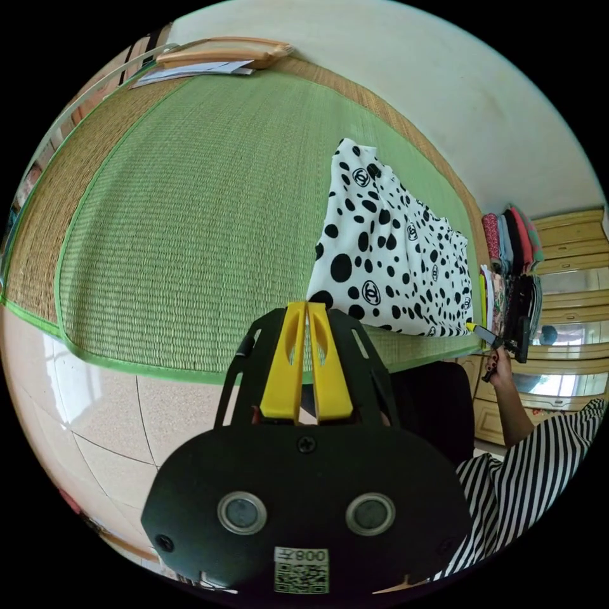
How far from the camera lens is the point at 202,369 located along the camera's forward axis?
0.164 metres

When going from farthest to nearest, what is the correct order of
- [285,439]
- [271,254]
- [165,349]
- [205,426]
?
[205,426] → [271,254] → [165,349] → [285,439]

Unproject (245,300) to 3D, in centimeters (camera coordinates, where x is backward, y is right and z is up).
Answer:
(-19.0, -6.8, 1.1)

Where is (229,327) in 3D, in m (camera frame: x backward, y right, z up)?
(-0.181, -0.083, -0.018)

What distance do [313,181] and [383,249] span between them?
161 millimetres

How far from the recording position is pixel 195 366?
0.161 metres

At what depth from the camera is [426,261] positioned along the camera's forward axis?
1.146ft

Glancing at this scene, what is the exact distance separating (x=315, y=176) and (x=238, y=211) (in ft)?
0.484

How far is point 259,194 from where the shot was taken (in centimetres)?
20.3

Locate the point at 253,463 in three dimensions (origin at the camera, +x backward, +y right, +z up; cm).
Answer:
(-4.1, -1.6, -4.7)

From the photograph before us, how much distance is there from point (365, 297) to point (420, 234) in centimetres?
26.1

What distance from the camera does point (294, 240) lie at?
22.2 centimetres

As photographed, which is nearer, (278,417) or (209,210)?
(278,417)

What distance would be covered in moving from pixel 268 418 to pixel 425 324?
14.18 inches

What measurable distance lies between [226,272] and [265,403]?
16.0 centimetres

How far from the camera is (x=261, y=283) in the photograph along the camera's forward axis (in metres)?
0.199

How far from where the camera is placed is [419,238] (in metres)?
0.341

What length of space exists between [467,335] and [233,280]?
0.745 metres

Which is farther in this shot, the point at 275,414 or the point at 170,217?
the point at 170,217

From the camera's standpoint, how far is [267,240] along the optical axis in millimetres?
205

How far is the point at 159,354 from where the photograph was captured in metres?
0.146

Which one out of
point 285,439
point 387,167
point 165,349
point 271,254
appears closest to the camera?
point 285,439

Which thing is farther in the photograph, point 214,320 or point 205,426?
point 205,426
